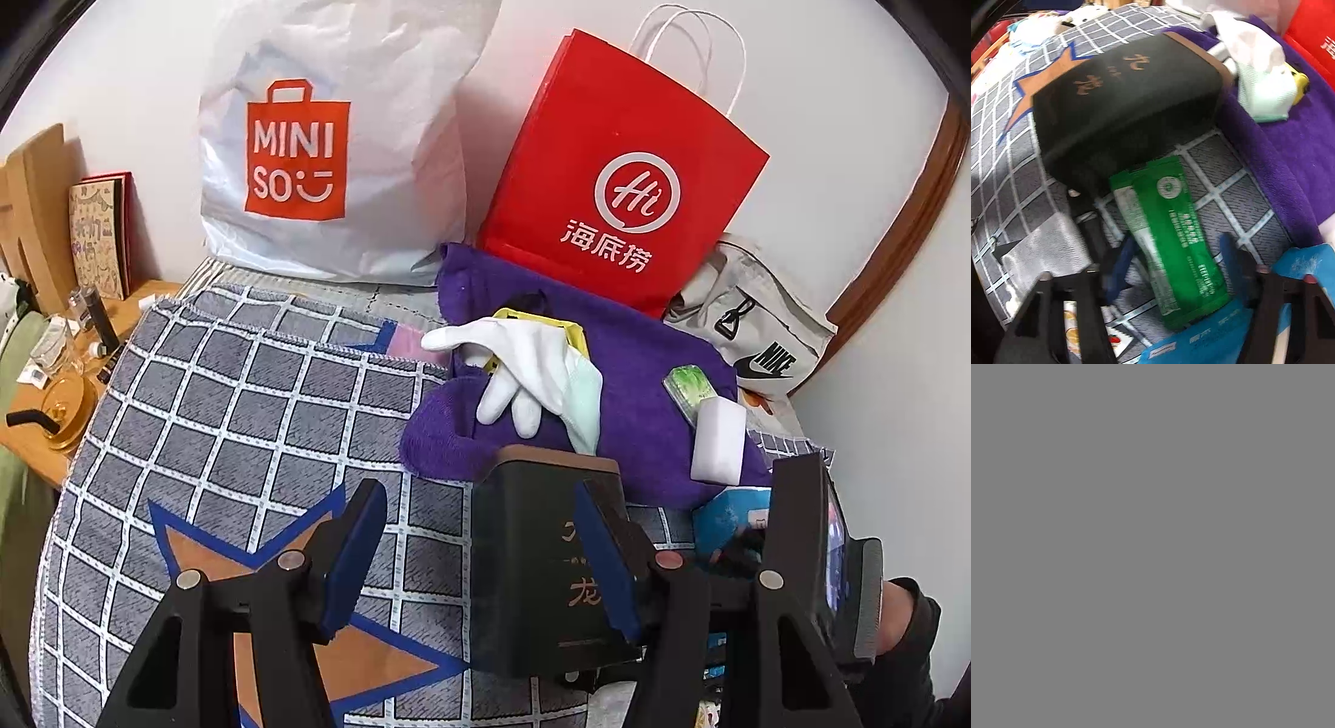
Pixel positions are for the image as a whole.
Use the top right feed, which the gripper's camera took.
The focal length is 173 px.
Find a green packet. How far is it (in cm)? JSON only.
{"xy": [1175, 238], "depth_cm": 11.5}
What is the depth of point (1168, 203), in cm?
12.1
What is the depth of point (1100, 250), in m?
0.11
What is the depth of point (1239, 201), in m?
0.13
